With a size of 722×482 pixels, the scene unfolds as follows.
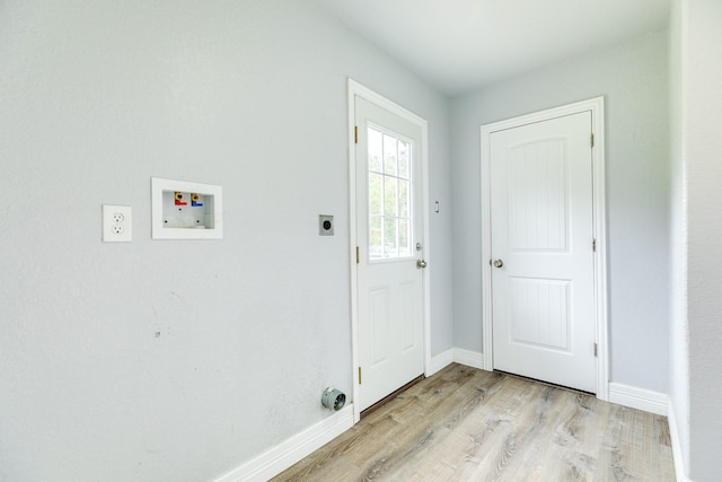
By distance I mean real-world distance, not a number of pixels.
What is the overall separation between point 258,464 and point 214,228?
1.12 meters

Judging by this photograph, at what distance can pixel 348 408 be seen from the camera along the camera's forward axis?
2.03 meters

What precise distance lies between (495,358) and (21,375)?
9.63 ft

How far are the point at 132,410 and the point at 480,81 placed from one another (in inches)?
123

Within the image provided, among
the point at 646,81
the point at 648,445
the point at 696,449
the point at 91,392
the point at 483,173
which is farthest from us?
the point at 483,173

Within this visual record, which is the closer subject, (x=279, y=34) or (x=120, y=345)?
(x=120, y=345)

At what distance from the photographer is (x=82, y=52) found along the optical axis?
3.58ft

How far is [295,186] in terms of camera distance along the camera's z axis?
1.76 metres

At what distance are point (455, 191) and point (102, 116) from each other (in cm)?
264

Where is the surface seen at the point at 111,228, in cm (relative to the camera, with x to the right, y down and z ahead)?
(-86, -4, 114)

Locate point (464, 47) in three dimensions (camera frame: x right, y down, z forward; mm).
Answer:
(719, -1344, 2320)

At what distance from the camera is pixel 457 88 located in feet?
9.62

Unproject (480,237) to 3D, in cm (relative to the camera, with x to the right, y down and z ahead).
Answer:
(106, -3, 296)

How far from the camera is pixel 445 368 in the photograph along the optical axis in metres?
2.96

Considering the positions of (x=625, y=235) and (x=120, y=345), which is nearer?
(x=120, y=345)

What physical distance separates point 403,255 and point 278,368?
128 cm

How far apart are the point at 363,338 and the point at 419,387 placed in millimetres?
783

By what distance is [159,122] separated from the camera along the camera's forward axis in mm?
1265

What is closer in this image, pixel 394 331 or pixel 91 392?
pixel 91 392

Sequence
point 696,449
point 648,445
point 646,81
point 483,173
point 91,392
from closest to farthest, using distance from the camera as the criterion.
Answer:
point 91,392, point 696,449, point 648,445, point 646,81, point 483,173

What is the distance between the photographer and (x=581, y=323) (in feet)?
8.04

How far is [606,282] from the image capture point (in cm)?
234

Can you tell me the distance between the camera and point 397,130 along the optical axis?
8.10 ft
